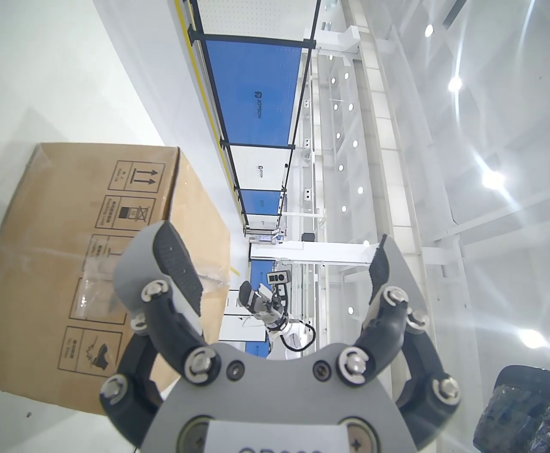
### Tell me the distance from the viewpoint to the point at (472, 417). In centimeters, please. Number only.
322.8

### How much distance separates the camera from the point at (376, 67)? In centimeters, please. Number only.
558.3

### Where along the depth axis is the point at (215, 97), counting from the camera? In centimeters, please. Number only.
243.2

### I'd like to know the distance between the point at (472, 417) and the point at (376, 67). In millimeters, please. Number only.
8441

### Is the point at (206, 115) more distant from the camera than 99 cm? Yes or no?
Yes.

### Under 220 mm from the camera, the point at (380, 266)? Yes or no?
Yes.

